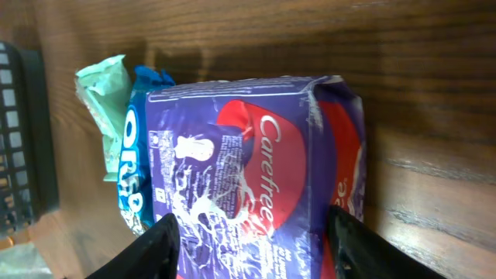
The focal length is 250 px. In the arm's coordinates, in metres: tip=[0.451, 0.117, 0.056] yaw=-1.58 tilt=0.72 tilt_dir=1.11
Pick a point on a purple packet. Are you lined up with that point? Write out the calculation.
Purple packet: at (257, 139)
Going straight down, the gripper lands at: (253, 226)
Offset right in the image ≈ 0.000 m
Offset up in the image ≈ 0.034 m
Image right, in the arm's axes = (cos(yaw), sin(yaw)) = (cos(-1.58), sin(-1.58)) = (-0.009, -1.000)
Image up, in the arm's axes = (-sin(yaw), cos(yaw)) = (1.000, -0.009)
Move = offset right * image right + offset up * image up = 0.000 * (-0.009, -1.000) + 0.034 * (1.000, -0.009) = (0.034, 0.000) m
Goal = tip + move = (0.451, 0.117) + (0.034, 0.000) = (0.485, 0.117) m
Length of the move = sqrt(0.034^2 + 0.000^2) = 0.034 m
Lined up (within 0.02 m)? 0.034 >= 0.02, so no
